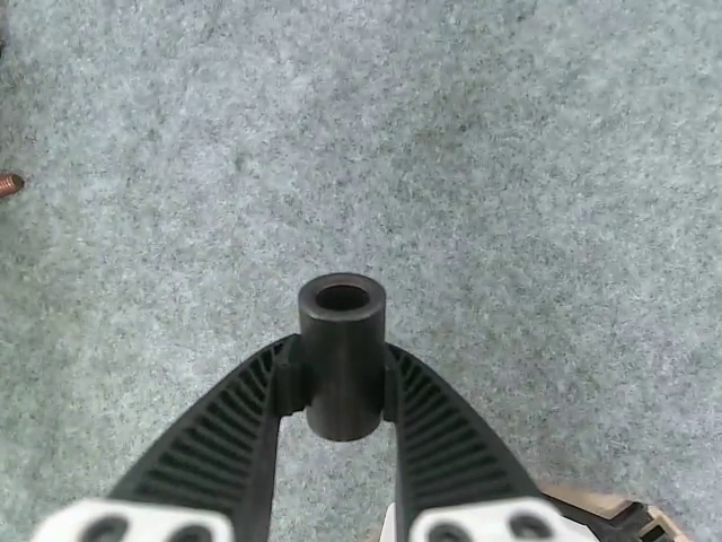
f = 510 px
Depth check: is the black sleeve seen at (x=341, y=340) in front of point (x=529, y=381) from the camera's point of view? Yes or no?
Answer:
Yes.
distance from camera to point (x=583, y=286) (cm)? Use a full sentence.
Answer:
The camera sees point (x=583, y=286) at a depth of 22.4 centimeters.
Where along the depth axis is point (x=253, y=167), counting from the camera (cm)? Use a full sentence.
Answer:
Relative to the camera, point (x=253, y=167) sits at a depth of 25.0 centimeters.
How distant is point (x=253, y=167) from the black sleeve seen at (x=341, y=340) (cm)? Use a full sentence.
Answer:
The black sleeve seen at (x=341, y=340) and point (x=253, y=167) sit about 16.0 centimeters from each other.
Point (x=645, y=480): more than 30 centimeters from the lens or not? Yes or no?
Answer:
No.
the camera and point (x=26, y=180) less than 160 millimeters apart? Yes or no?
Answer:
No.
